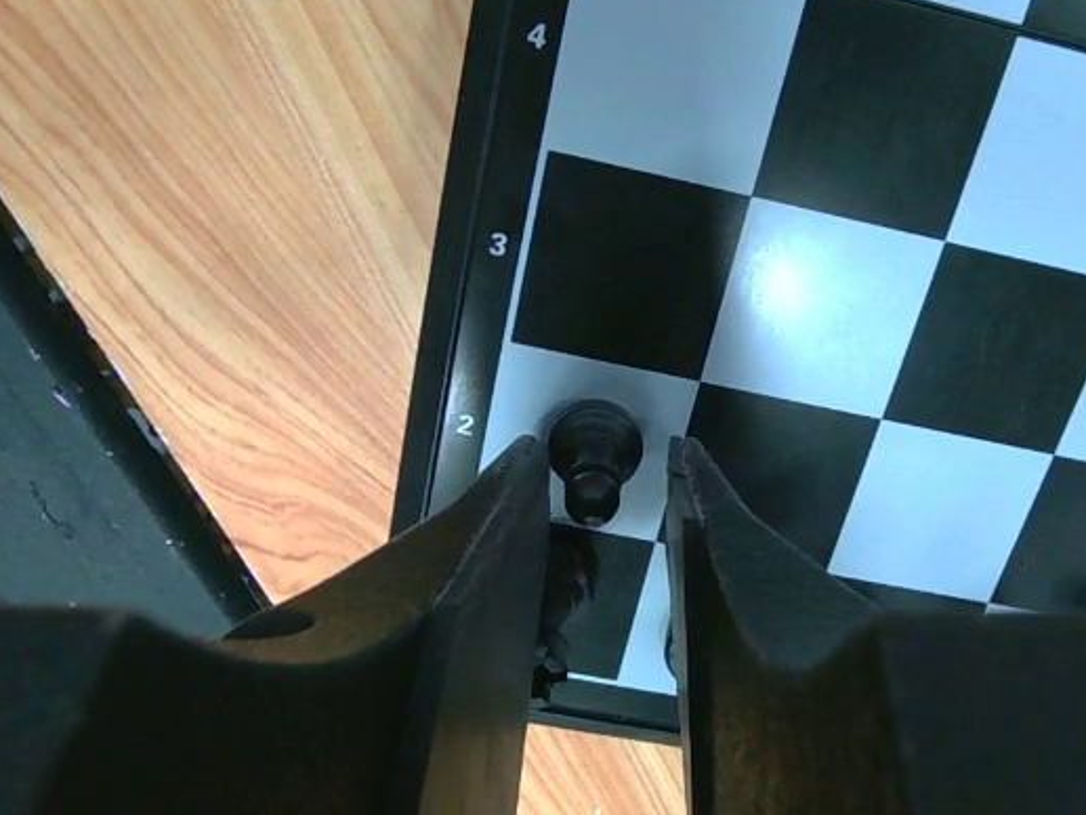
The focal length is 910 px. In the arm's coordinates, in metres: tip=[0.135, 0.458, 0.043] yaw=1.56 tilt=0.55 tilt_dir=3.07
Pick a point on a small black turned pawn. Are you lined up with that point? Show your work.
Small black turned pawn: pixel (595, 450)
Spot straight below the gripper: (607, 457)
Error right in the image ≈ -0.002 m
Error up in the image ≈ 0.002 m
Image right, in the arm's axes = (cos(yaw), sin(yaw)) = (cos(1.56), sin(1.56)) = (0.011, 1.000)
Image up, in the arm's axes = (-sin(yaw), cos(yaw)) = (-1.000, 0.011)
Move = error right * image right + error up * image up = -0.002 * (0.011, 1.000) + 0.002 * (-1.000, 0.011) = (-0.002, -0.002) m
New position = tip + move = (0.135, 0.458) + (-0.002, -0.002) = (0.133, 0.456) m
Length of the move = sqrt((-0.002)^2 + (-0.002)^2) = 0.003 m
Lined up (within 0.02 m)? 0.003 < 0.02, so yes
